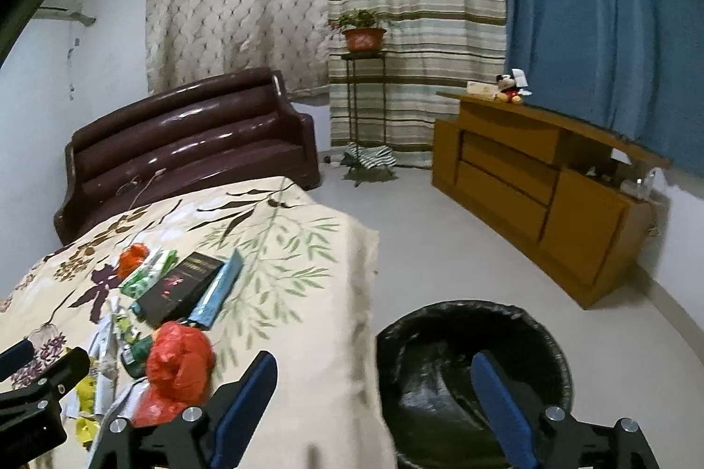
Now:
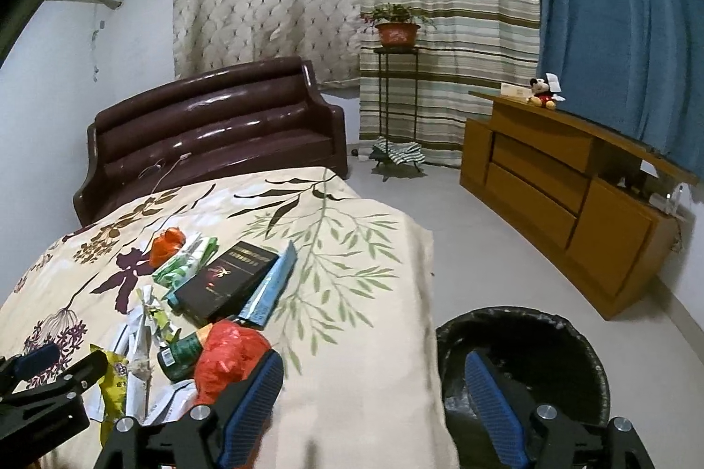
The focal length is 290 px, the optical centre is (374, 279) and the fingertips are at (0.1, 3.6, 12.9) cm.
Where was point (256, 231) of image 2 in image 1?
[211, 242]
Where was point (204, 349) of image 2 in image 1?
[153, 346]
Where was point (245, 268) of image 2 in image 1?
[195, 276]
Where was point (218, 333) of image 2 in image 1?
[163, 331]
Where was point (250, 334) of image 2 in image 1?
[191, 332]
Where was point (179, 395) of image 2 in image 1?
[135, 388]
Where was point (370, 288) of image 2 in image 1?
[303, 287]
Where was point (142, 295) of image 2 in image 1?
[111, 305]
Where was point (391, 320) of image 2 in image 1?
[320, 316]
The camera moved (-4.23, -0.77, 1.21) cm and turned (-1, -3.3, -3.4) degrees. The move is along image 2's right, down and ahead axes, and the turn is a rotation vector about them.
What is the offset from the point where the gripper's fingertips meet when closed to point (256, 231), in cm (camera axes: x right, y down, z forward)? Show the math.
Same point in image 1: (211, 242)
Lens distortion: too large to triangulate
Estimated depth ≈ 30.7 cm
Right of the camera ≈ -13.4 cm
Down from the camera ≈ -5.5 cm
From the fingertips = (right, down, depth) − fingertips = (-13.4, -5.5, 30.7) − (0.1, 3.6, 12.9) = (-13.5, -9.1, 17.8) cm
Between the fingers? no
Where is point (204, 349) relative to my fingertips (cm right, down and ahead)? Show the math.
Same point in image 1: (153, 346)
Lens distortion: too large to triangulate
Estimated depth ≈ 14.4 cm
Right of the camera ≈ -9.9 cm
Down from the camera ≈ 4.1 cm
From the fingertips = (right, down, depth) − fingertips = (-9.9, 4.1, 14.4) − (0.1, 3.6, 12.9) = (-10.0, 0.5, 1.5) cm
Between the fingers? no
